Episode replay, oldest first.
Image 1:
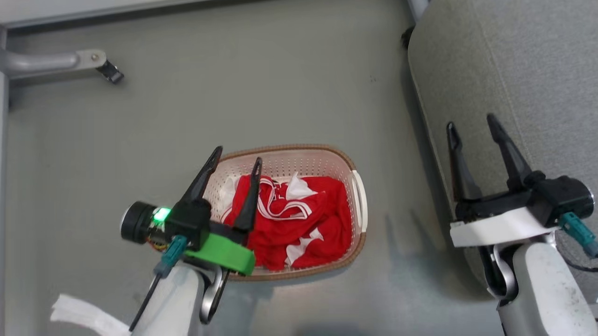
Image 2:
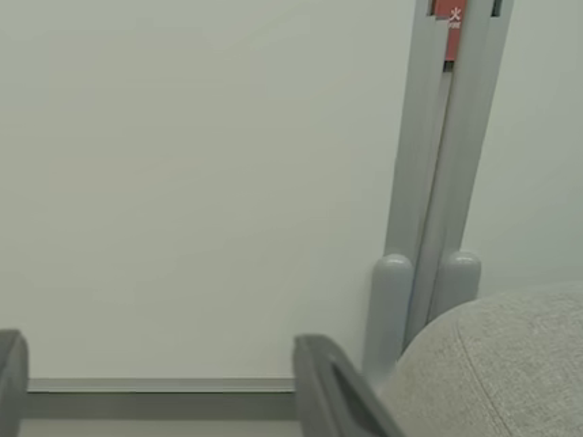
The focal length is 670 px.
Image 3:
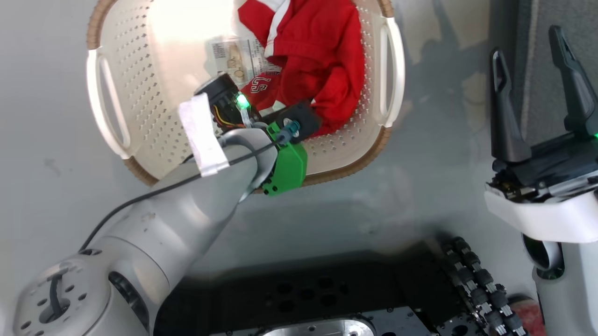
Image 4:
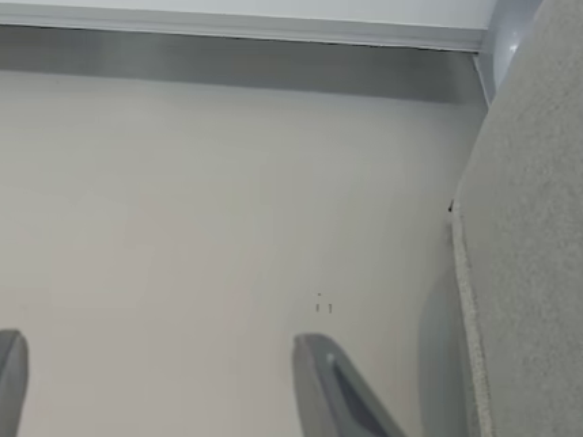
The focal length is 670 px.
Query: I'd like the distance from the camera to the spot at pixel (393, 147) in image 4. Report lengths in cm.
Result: 61.4
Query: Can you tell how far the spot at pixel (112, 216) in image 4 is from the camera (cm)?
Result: 52.0
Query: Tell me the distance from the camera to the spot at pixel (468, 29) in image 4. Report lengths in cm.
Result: 61.7
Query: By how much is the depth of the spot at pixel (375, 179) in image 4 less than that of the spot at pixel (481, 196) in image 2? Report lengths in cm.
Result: 13.3
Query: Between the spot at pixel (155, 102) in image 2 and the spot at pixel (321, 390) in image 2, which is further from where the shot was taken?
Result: spot at pixel (155, 102) in image 2
